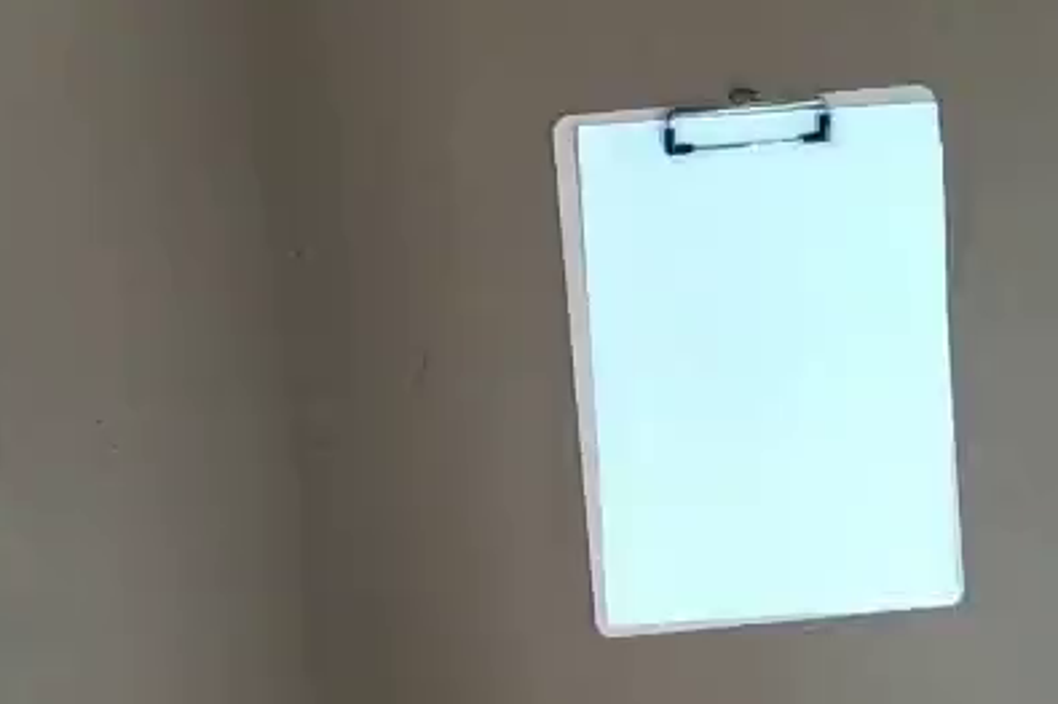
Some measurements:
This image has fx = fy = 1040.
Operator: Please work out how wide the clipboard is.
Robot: 22.5cm
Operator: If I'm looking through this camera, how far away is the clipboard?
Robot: 61.1cm
